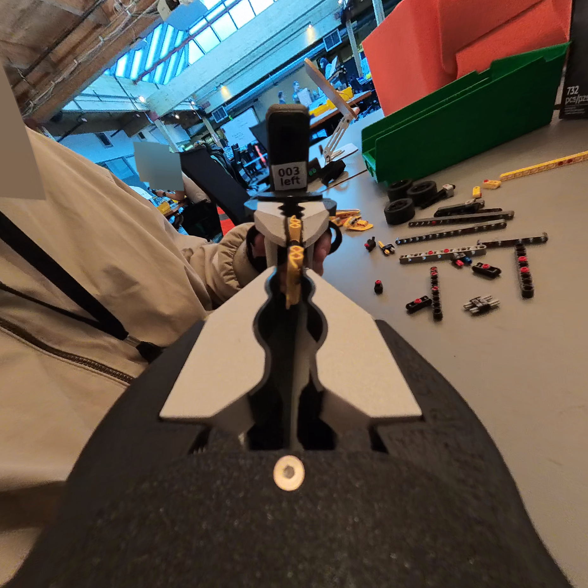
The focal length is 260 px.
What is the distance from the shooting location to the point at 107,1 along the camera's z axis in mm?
3527

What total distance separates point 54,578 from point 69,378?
0.805 feet

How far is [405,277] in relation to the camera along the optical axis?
0.984 feet

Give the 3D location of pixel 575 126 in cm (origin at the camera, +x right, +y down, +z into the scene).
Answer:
(42.3, -25.1, 38.8)

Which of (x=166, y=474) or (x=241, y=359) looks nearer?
(x=166, y=474)

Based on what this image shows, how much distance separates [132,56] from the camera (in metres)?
4.818

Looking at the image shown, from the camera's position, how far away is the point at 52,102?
4.139 meters

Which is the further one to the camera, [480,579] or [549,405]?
[549,405]

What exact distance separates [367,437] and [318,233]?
15.7 cm

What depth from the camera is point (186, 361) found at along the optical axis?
7.8cm

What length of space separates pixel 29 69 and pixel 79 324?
600.9 cm

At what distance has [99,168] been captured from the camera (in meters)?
0.349

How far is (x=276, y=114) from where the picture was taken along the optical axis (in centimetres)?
25.1

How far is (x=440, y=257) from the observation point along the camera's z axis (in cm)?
29.4

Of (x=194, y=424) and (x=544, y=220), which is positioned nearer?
(x=194, y=424)

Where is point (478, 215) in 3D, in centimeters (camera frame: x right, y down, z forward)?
(22.7, -9.6, 31.6)

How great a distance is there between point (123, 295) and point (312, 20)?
7.189m
